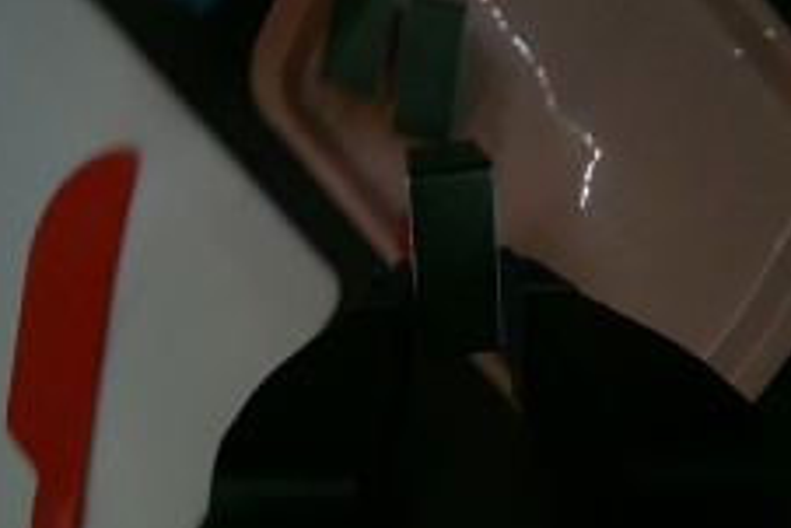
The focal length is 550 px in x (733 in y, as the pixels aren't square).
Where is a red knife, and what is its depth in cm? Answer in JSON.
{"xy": [71, 270], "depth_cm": 23.4}
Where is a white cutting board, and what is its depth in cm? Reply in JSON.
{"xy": [218, 288], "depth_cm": 23.1}
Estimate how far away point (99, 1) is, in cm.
22.5
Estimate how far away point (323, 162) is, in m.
0.216
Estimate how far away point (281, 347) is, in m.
0.231
